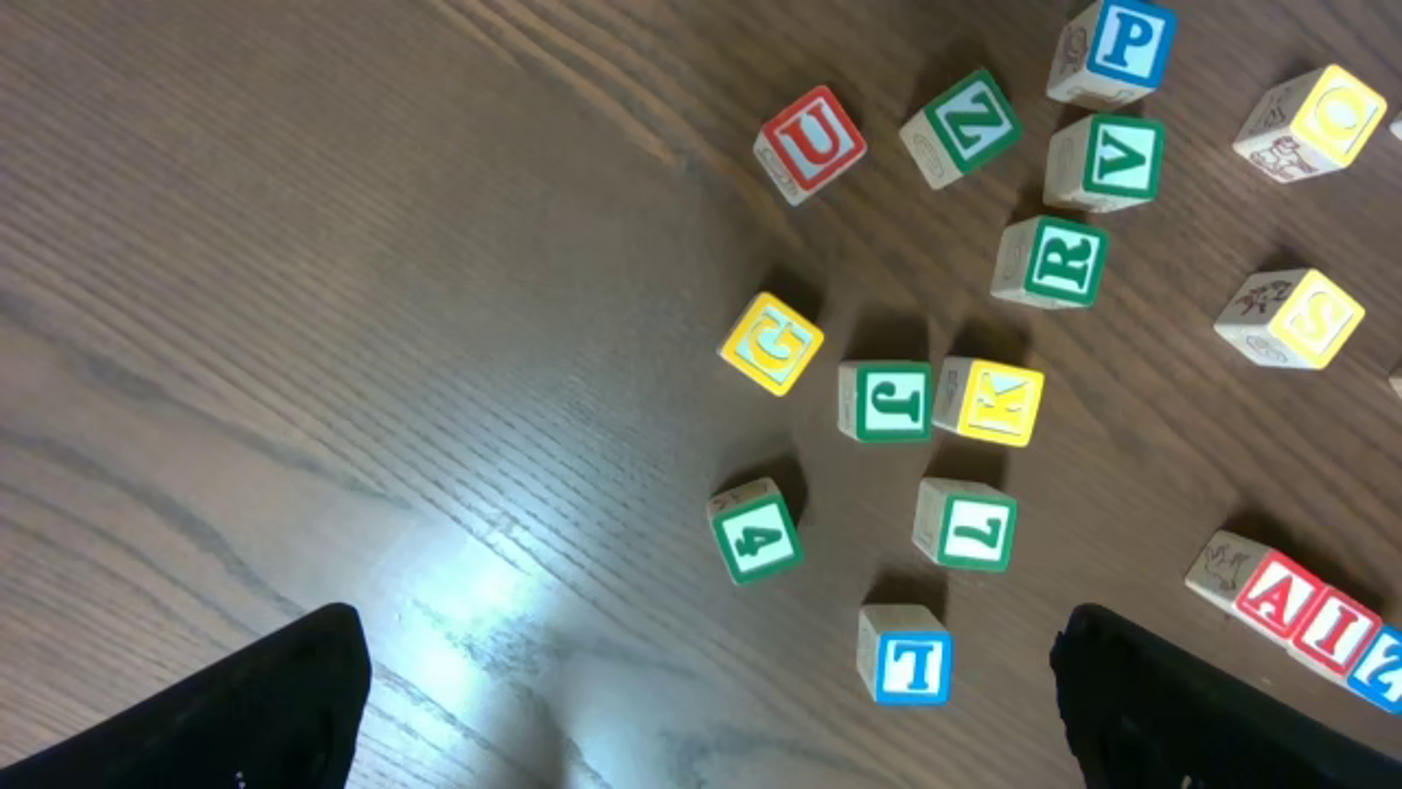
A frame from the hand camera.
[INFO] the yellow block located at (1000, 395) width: 3.0cm
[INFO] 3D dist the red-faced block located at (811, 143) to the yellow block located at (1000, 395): 12.0cm
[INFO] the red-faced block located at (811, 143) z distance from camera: 26.5cm
